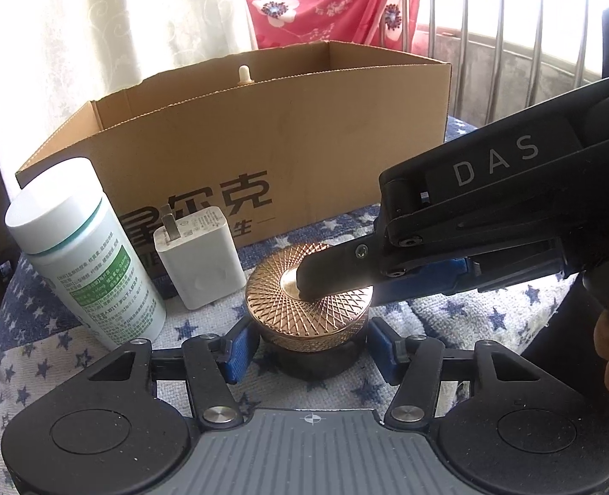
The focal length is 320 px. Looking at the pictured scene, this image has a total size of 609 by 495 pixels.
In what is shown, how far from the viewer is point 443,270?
0.136 m

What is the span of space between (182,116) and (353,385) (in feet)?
0.539

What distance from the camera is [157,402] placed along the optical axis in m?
0.061

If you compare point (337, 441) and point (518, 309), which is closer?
point (337, 441)

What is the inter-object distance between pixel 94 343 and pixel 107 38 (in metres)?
0.919

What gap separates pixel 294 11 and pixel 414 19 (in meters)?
0.543

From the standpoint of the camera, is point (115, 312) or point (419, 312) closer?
point (115, 312)

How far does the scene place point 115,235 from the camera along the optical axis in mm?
132

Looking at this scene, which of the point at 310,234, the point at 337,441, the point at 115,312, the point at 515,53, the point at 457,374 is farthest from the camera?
the point at 515,53

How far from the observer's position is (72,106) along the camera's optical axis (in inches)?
18.41

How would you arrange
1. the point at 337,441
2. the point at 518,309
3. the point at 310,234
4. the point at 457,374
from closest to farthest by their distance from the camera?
the point at 337,441, the point at 457,374, the point at 518,309, the point at 310,234

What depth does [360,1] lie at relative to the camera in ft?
3.295

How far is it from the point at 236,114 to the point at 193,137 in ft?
0.089

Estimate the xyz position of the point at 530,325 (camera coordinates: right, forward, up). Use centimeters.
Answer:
(14.1, 15.8, -4.9)

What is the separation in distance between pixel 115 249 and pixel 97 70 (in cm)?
89.5

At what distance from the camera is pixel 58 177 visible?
111 mm

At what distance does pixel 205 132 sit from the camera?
0.540ft

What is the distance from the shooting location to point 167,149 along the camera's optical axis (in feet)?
0.529

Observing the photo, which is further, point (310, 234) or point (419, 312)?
point (310, 234)

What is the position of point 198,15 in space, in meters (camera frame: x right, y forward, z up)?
(-0.377, 0.850, 0.809)

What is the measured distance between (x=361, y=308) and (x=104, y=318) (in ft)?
0.414

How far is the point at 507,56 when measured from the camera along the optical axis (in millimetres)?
749

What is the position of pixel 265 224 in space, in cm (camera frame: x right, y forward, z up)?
(-2.7, 22.1, 1.6)
